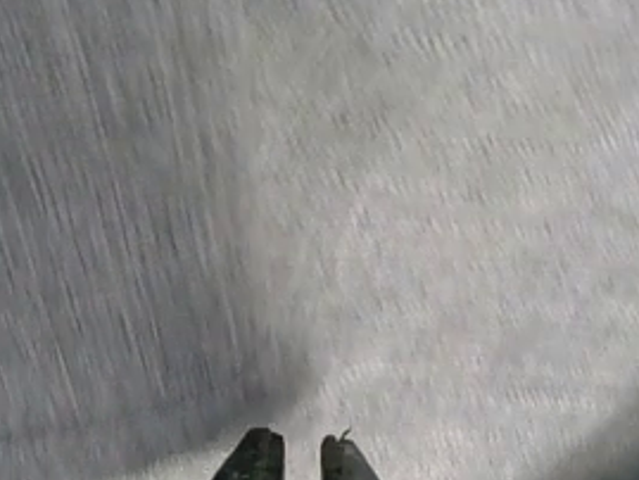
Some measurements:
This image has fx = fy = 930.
Check: the spot at x=217, y=398 nearer than 0.09 m to camera?
Answer: no
Answer this for the image: the spot at x=198, y=77 closer to the camera than the spot at x=402, y=302?
Answer: yes
How much distance separates the camera from the spot at x=369, y=108 in metres?
Answer: I'd say 0.134 m.
What's the z-distance of the spot at x=545, y=10 from the camera in metres?
Answer: Around 0.136 m.
how far between the spot at x=545, y=10 and the spot at x=402, y=302
Measure in metres.
Answer: Approximately 0.050 m.
What's the range from the camera to the spot at x=243, y=127 in metres?
Answer: 0.128 m or so.
